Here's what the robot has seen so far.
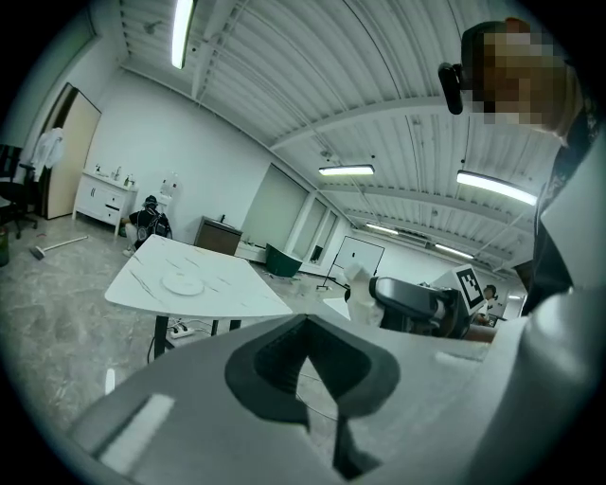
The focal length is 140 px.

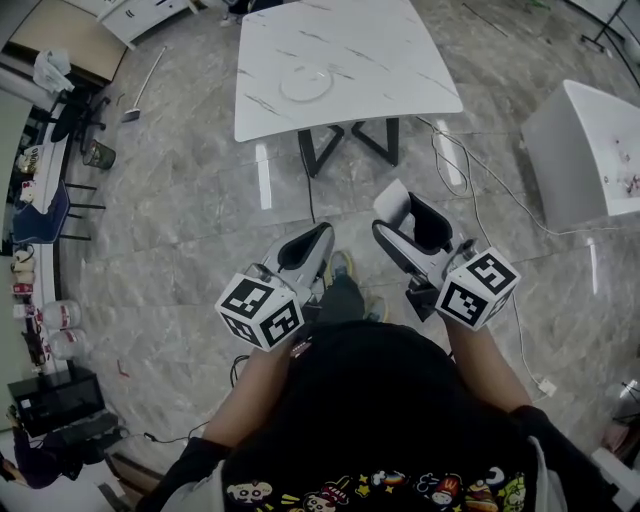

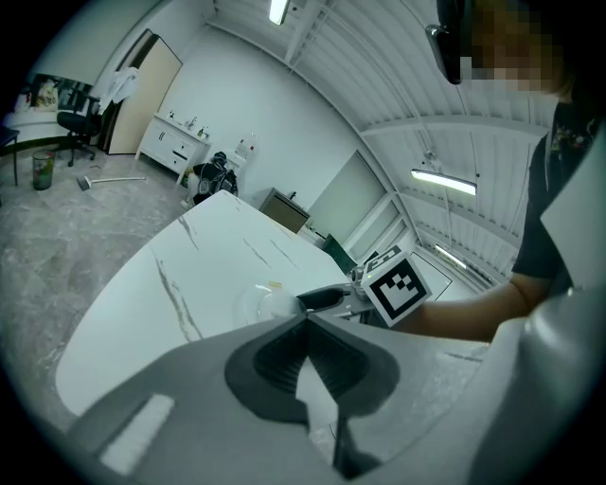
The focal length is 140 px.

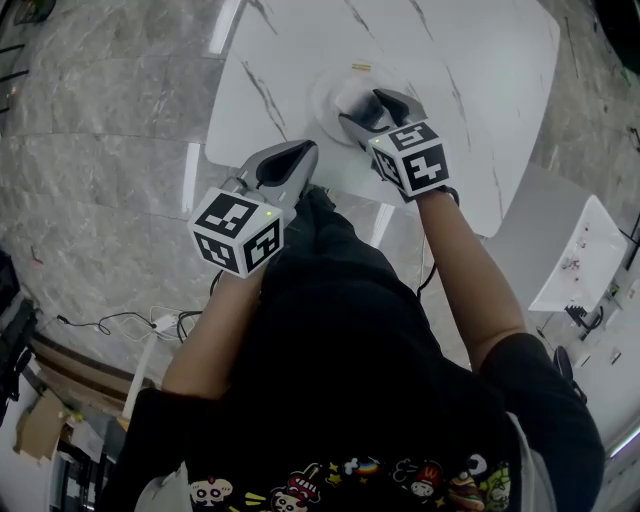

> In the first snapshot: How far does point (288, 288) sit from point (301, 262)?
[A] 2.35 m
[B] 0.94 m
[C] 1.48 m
[B] 0.94 m
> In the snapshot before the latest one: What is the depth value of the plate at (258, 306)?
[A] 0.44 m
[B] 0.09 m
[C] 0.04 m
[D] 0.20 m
[D] 0.20 m
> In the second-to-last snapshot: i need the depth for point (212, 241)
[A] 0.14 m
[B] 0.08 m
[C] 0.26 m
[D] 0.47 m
[C] 0.26 m
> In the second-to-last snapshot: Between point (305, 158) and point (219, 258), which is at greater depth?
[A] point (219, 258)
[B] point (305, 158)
[B] point (305, 158)
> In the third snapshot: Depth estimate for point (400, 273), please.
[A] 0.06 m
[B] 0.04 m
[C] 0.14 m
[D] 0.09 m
[C] 0.14 m
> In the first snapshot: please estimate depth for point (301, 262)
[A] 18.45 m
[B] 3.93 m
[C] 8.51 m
[B] 3.93 m
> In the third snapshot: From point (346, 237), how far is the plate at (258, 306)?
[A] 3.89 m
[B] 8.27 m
[A] 3.89 m
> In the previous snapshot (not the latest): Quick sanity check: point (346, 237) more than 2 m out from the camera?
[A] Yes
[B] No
[A] Yes
